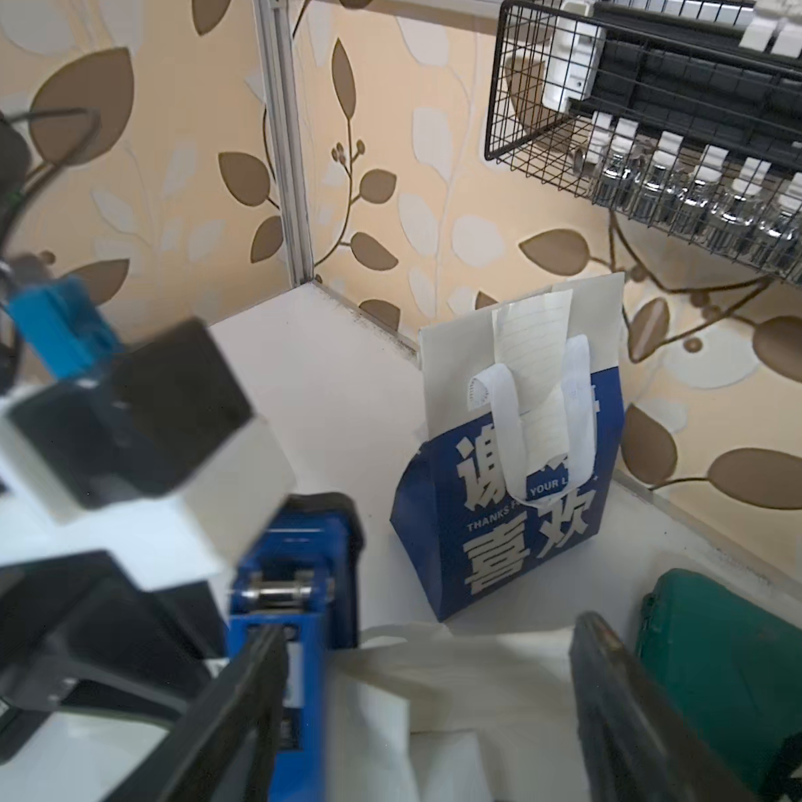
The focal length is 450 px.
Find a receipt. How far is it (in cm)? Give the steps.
Pixel: (532, 321)
Opposite edges: (528, 474), (532, 297)
Size in pixels = √((532 - 528)² + (474 - 297)²) = 177 px
Physical size ≈ 13.5 cm
Distance = focal length × physical size / size in pixels = 450 × 13.5 / 177 = 34.3 cm
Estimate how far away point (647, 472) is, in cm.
54.9
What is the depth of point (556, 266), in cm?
51.4
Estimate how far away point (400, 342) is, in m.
0.71
